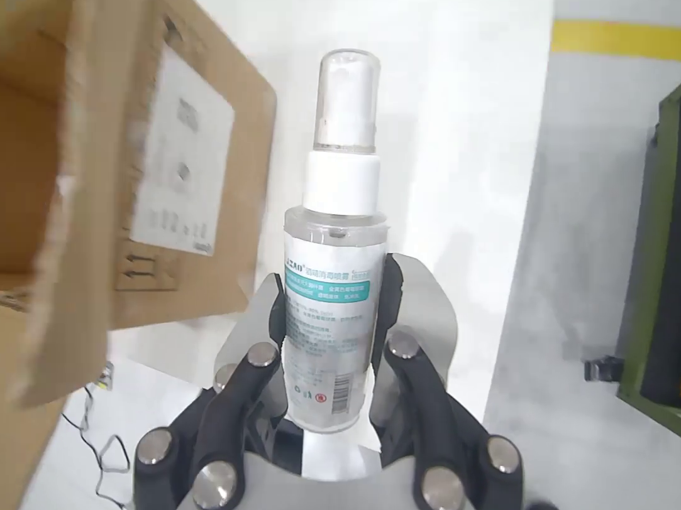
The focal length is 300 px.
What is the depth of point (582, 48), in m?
0.735
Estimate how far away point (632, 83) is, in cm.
69.8
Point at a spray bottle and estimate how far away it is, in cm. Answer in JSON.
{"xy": [334, 274], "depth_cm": 10.3}
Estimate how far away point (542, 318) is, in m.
0.757
